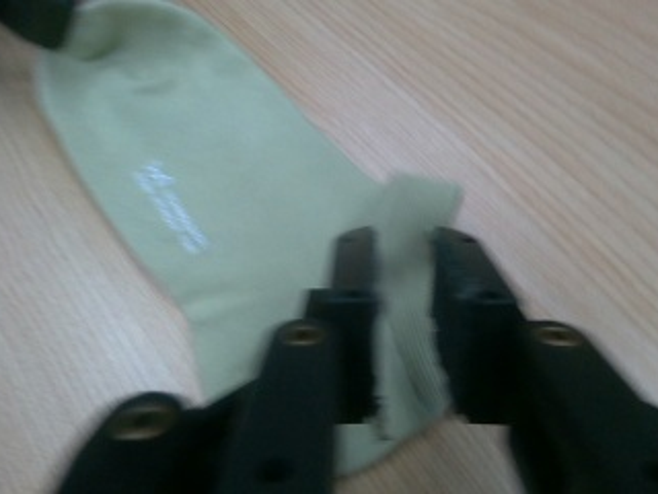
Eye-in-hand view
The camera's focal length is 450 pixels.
Estimate, in the real 3D scene, the distance from pixel (x=1, y=178) to the green cloth near (x=233, y=175). I need it in cm. Digits only. -> 8
Guess how far the green cloth near (x=233, y=175) is from the lens. I need it in cm. Digits only. -> 16
What's the distance to pixel (x=352, y=165) from the camera position, in cm? Digits only. -> 16
Let me know whether pixel (x=260, y=149) is farther from the camera than 30 cm. -> No.
